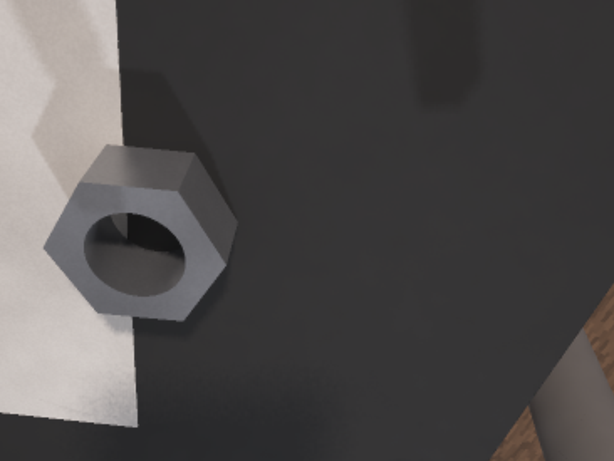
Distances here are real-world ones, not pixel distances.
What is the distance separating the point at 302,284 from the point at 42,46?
3.51 inches

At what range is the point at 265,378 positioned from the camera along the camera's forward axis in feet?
0.68

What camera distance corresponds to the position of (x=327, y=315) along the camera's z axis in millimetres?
191

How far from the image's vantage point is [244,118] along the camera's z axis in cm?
16.0

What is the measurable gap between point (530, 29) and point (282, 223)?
77 mm

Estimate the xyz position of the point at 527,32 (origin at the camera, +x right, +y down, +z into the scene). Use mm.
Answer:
(49, -44, 145)

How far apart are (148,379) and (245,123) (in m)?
0.10

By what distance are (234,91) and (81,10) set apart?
37 mm

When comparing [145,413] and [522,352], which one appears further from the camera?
[145,413]

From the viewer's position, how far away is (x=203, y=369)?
206 millimetres

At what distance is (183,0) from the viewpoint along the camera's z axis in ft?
0.48

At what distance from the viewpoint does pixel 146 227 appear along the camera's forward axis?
7.00 inches

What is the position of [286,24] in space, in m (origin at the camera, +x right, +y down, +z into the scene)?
(-0.005, -0.046, 0.147)

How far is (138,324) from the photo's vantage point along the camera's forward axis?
0.646 ft

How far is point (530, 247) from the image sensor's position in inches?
6.88
